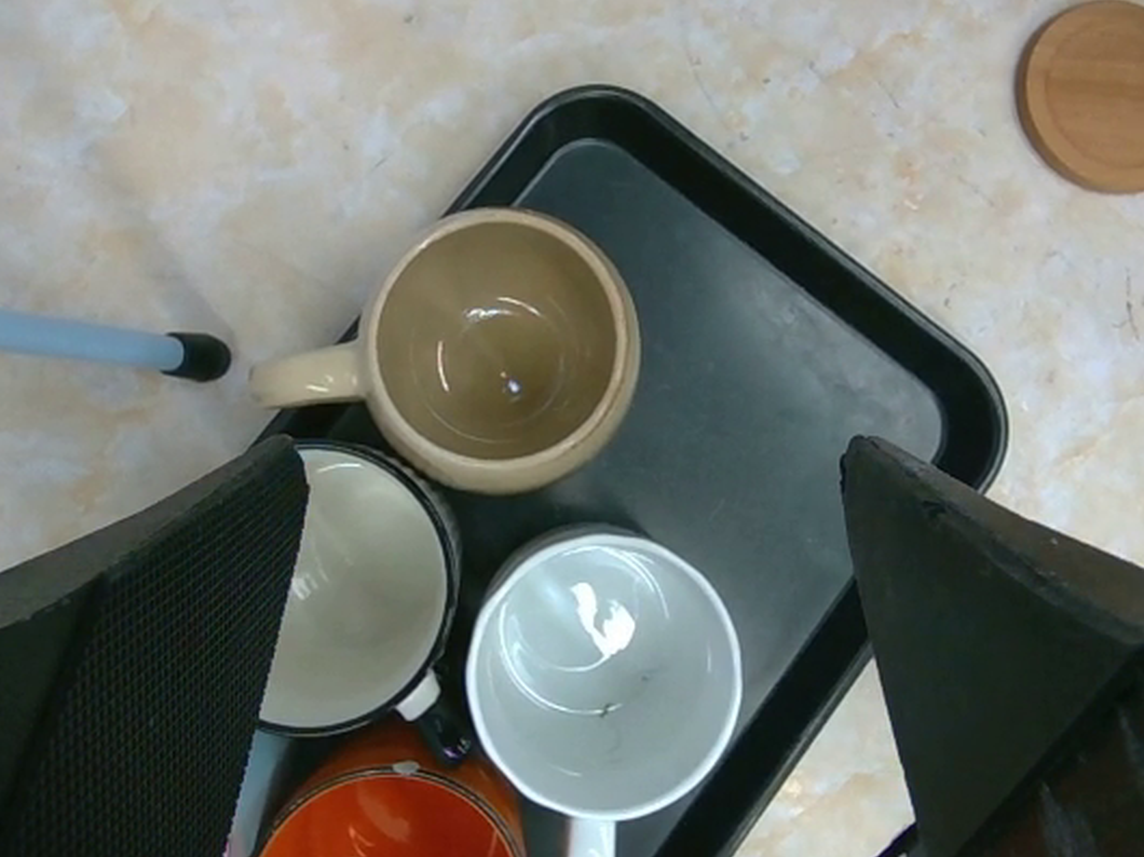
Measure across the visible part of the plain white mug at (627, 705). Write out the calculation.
Actual size ≈ 9.1 cm
Endpoints: (512, 559), (691, 786)
Size in pixels = √((691 − 512)² + (786 − 559)²) = 289 px
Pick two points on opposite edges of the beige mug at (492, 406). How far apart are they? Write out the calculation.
Actual size ≈ 8.6 cm
Endpoints: (387, 274), (551, 481)
Size in pixels = √((551 − 387)² + (481 − 274)²) = 264 px
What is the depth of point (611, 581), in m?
0.361
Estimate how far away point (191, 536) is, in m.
0.105
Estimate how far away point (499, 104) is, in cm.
40.6
